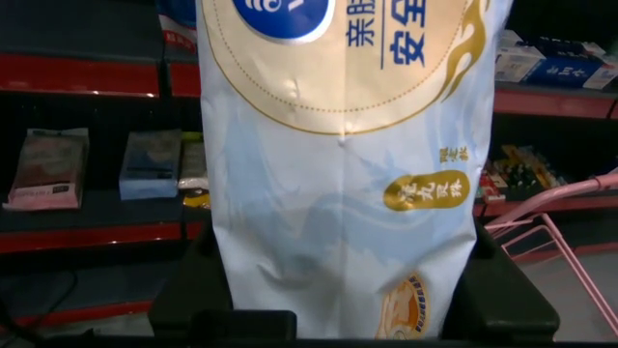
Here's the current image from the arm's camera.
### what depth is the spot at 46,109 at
726 mm

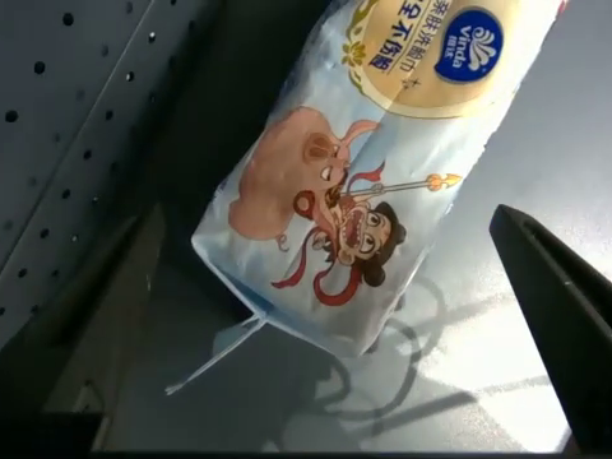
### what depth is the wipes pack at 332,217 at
132 mm

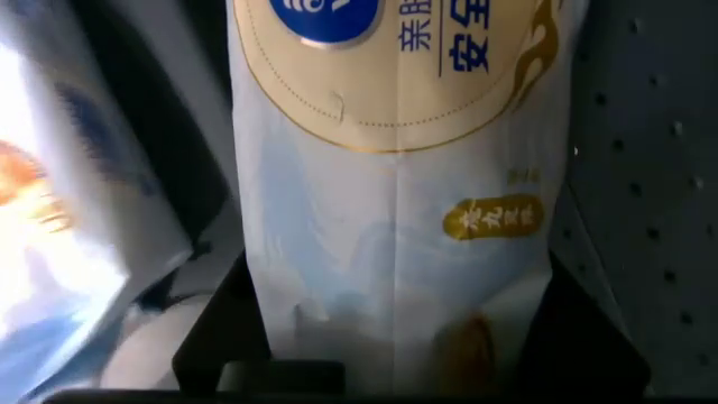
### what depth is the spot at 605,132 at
180 mm

